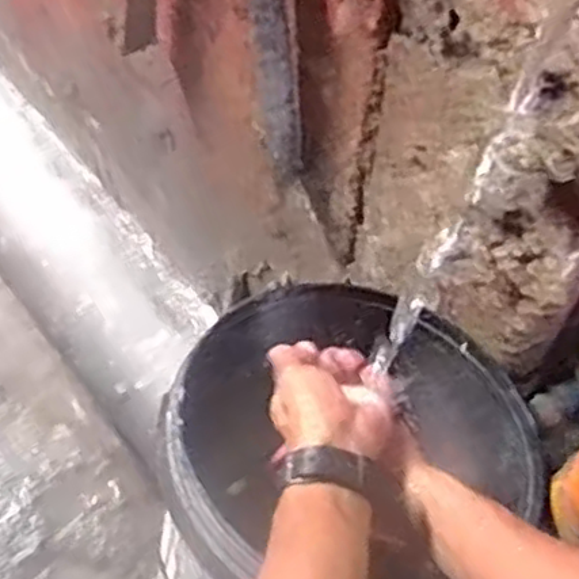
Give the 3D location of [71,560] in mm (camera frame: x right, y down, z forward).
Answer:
(-228, 284, 892)

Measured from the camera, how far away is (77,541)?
0.90m

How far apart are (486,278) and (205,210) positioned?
610 millimetres

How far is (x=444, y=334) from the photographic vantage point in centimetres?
74.8

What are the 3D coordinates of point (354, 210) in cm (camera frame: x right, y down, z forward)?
(6.6, -8.0, 87.2)

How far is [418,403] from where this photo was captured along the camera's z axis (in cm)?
76.0

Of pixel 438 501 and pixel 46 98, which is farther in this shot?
pixel 46 98

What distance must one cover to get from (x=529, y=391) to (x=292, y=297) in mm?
229

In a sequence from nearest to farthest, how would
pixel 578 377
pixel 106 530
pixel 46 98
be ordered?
pixel 578 377 → pixel 106 530 → pixel 46 98

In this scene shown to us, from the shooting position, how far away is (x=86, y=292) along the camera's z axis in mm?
1478

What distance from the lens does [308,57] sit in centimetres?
79.3

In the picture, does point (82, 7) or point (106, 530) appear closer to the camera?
point (106, 530)

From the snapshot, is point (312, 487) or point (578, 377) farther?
point (578, 377)

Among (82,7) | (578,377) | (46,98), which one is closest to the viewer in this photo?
(578,377)

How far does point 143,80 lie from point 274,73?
433 millimetres

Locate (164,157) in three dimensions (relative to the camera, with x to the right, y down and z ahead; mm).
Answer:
(-182, -192, 1273)

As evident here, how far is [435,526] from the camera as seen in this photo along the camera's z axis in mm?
541

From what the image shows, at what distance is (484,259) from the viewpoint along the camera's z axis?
70.8cm

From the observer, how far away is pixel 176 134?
3.892ft

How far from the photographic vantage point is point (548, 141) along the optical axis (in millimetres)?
583

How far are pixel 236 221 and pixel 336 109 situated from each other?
15.19 inches

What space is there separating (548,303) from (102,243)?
3.338ft

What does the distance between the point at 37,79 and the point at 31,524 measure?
96.9 cm
